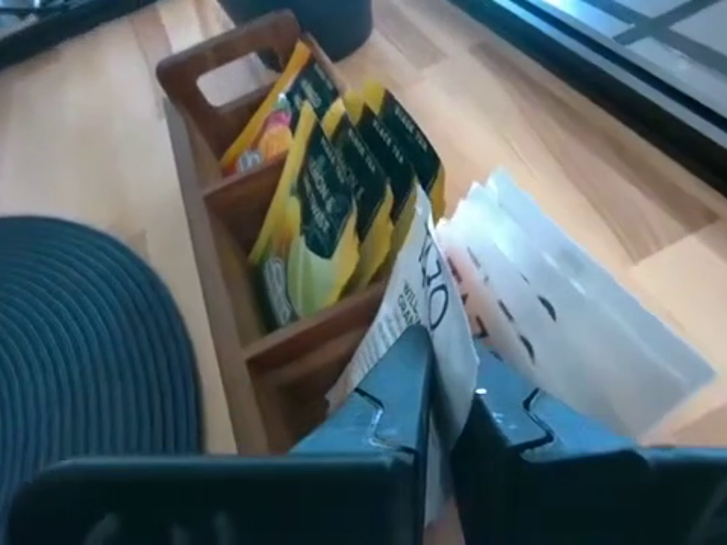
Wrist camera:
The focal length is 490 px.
Which has the larger distance to the camera, the spot at pixel (x=718, y=491) or the spot at pixel (x=621, y=96)? Format: JSON
Answer:
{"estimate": "spot at pixel (x=621, y=96)"}
I'm trying to figure out if the spot at pixel (x=212, y=117) or the spot at pixel (x=393, y=147) is closer to the camera. Which? Format: JSON
Answer:
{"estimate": "spot at pixel (x=393, y=147)"}
What depth would a depth sensor at the camera report for the spot at pixel (x=405, y=127)? Measure in m. Format: JSON
Answer:
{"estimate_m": 0.152}
